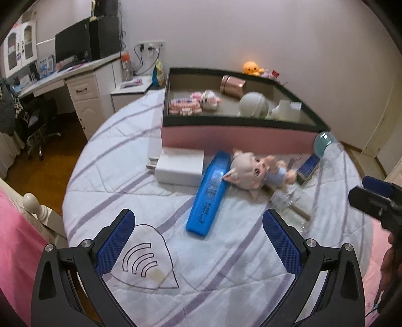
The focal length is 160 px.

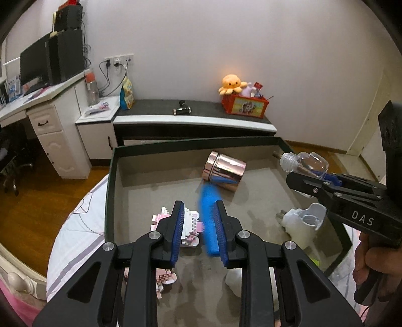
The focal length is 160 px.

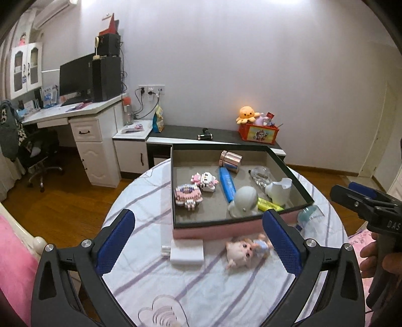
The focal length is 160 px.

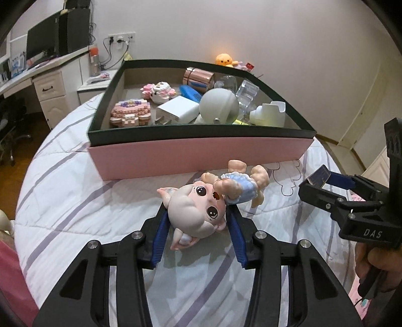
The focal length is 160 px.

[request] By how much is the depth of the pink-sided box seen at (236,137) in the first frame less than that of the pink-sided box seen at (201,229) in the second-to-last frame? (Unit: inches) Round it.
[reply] 1
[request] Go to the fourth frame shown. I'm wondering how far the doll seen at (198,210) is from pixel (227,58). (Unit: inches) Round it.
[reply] 50
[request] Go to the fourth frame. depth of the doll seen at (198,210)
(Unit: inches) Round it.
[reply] 4
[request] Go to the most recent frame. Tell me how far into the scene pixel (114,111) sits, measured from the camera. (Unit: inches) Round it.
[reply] 6
